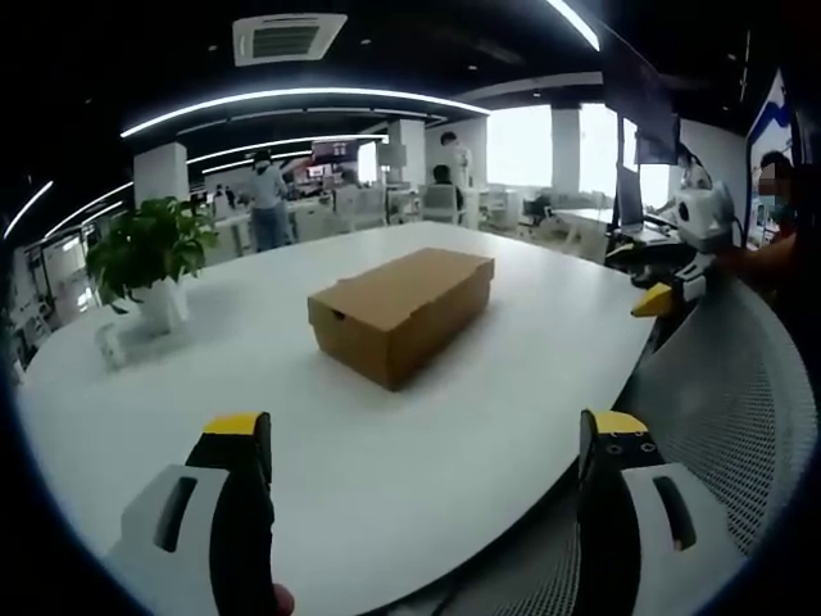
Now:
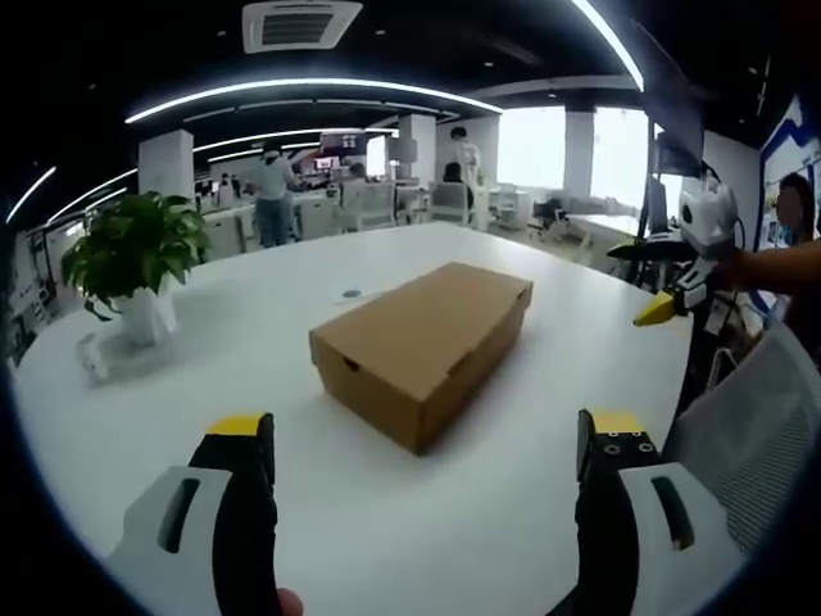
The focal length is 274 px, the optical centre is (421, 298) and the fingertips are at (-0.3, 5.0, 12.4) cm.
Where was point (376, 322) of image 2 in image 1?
[360, 288]
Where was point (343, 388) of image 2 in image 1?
[332, 341]
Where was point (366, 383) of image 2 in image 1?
[349, 329]
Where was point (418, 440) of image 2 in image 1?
[391, 376]
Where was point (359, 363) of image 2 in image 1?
[344, 313]
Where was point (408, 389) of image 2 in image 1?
[378, 325]
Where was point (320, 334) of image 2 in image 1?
[315, 298]
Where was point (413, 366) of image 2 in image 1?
[385, 311]
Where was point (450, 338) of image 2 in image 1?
[417, 294]
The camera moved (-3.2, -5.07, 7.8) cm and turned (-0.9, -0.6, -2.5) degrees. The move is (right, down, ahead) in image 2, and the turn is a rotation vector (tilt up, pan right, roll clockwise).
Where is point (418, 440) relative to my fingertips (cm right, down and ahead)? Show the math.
In image 1: (391, 376)
Lens distortion: too large to triangulate
Depth ≈ 23.0 cm
Right of the camera ≈ -0.3 cm
Down from the camera ≈ 13.2 cm
Offset = (right, down, depth) - fingertips = (-0.3, 13.2, 23.0) - (-0.3, 5.0, 12.4) = (0.0, 8.2, 10.6) cm
Between the fingers? no
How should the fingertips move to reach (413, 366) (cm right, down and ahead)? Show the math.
In image 1: (385, 311)
Lens distortion: small
Corrected for the turn = (385, 311) rotated by (0.9, 0.6, 2.5) degrees = (387, 305)
Shift in y = 305 - 366 = -61 px
Pixels from centre = 305 - 298 = 7 px
Depth = (focal length * move down - pixels from centre * move ahead) / shift = (274 * (-5.07) - 7 * 7.8) / (-61) = (-1389.18 - 54.6) / (-61) = -1443.78 / (-61) = 23.7 cm
Right of the camera = (x - centre x) * depth / focal length = (413 - 421) * 23.7 / 274 = -0.7 cm
Down from the camera = (y - centre y) * depth / focal length = (366 - 298) * 23.7 / 274 = 5.9 cm
Offset = (right, down, depth) - fingertips = (-0.7, 5.9, 23.7) - (-0.3, 5.0, 12.4) = (-0.4, 0.9, 11.3) cm
Between the fingers? no
